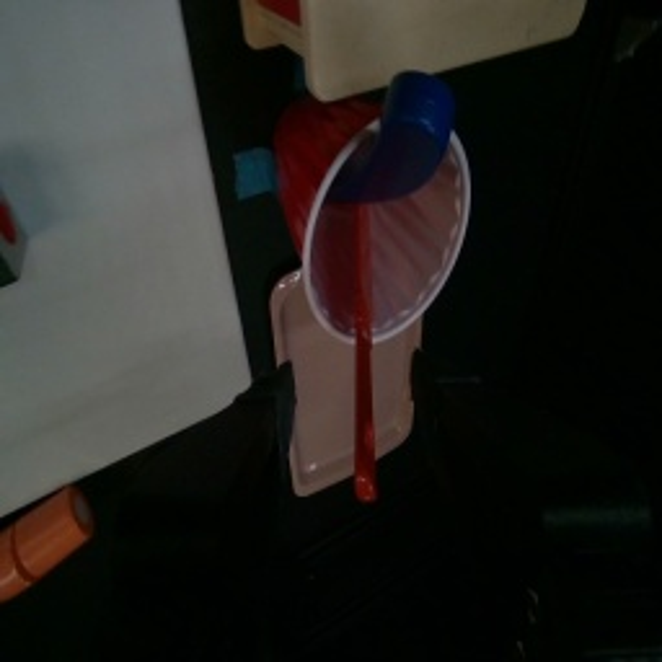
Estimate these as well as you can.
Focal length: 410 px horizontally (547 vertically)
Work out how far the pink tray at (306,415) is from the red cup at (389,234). 17.9 centimetres
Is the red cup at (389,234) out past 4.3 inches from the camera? yes
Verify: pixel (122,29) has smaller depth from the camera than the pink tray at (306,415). yes
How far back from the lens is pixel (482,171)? 35.1 centimetres
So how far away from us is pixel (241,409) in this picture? 10.6 centimetres
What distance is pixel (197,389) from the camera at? 31.5 centimetres
